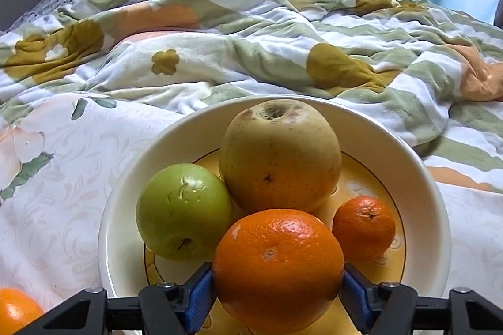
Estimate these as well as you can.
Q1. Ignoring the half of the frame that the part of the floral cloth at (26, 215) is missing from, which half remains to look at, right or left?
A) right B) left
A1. B

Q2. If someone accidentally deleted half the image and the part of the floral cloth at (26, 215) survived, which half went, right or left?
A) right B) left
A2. A

